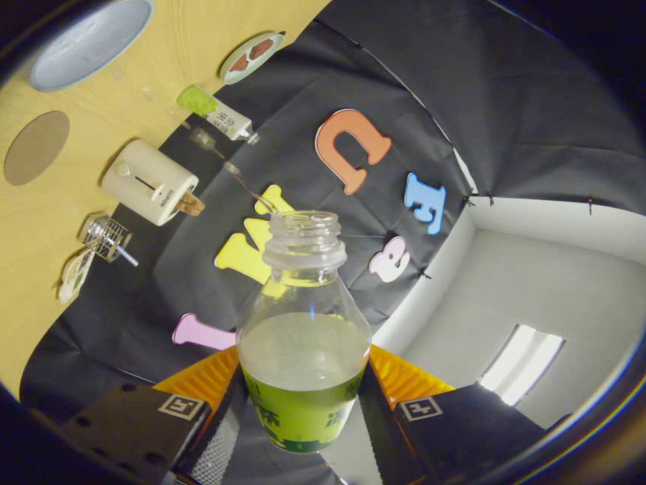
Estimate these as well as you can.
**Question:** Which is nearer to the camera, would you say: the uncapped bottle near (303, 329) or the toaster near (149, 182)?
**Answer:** The uncapped bottle.

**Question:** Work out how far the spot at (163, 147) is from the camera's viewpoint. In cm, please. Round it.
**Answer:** Around 53 centimetres.

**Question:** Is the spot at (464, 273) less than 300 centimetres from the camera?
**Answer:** Yes.

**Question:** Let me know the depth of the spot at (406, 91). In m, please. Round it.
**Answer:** Around 0.83 metres.

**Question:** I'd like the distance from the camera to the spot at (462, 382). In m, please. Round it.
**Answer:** Around 1.21 metres.

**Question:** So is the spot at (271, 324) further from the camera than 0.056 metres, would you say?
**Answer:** Yes.

